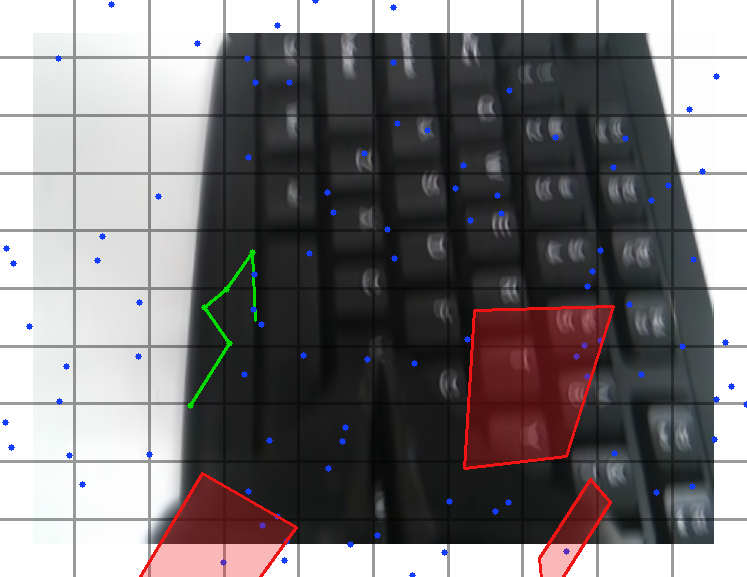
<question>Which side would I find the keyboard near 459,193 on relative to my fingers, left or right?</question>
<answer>I'd say right.</answer>
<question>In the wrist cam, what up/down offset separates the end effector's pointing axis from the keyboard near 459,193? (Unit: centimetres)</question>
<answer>Move 4.0 cm up.</answer>
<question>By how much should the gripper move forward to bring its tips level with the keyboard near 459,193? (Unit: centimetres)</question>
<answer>Estimated 5.0 cm.</answer>
